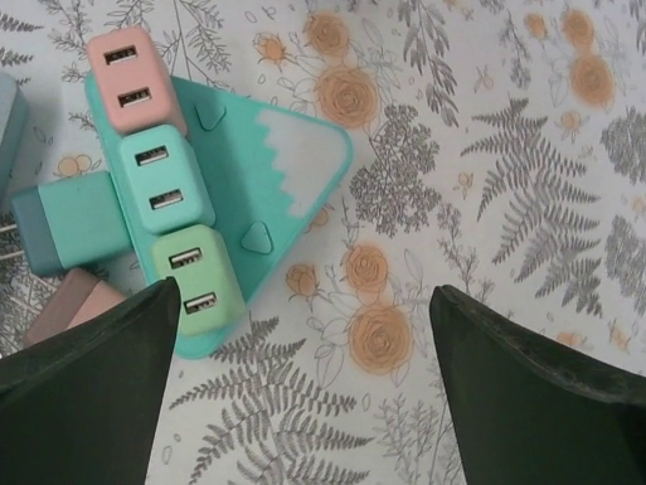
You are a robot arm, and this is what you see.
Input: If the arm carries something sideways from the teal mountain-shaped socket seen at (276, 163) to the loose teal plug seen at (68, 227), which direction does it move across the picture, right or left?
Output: left
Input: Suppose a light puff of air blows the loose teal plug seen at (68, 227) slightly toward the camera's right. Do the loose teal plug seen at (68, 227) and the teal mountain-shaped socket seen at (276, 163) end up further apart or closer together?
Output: closer together
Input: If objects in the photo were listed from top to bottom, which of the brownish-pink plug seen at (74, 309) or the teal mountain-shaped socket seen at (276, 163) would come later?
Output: the brownish-pink plug
